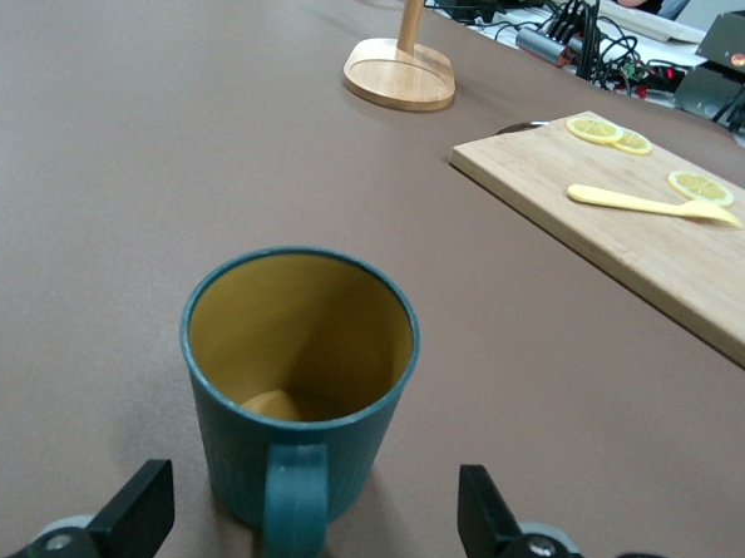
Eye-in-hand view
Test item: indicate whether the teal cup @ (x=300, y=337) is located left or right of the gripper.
left
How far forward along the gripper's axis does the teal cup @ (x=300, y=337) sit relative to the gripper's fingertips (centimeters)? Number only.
7.2
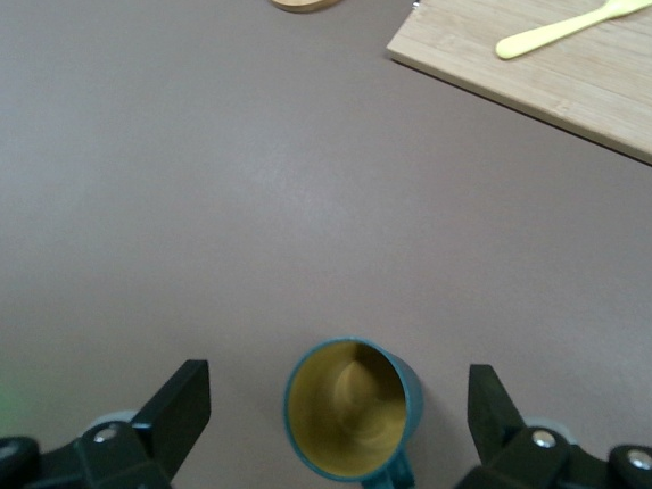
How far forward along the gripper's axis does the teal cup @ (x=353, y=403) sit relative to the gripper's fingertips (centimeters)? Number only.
18.6
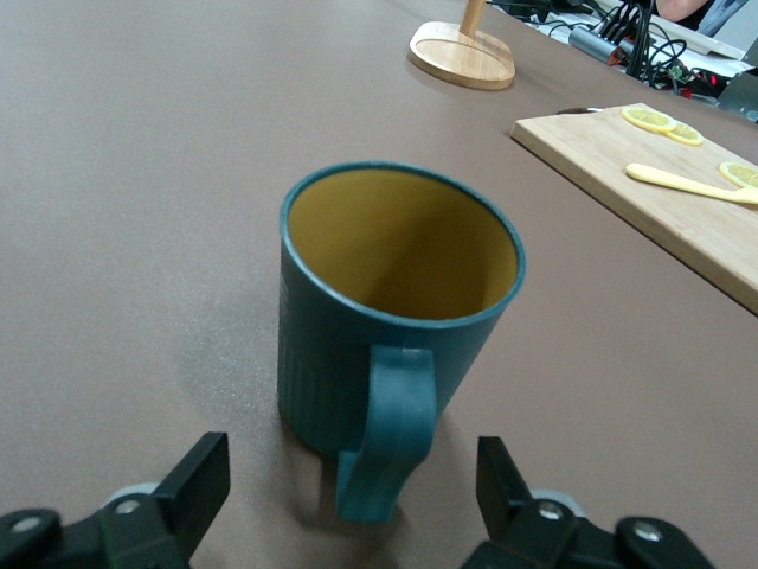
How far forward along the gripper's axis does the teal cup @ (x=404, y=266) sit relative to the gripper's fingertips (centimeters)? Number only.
5.3
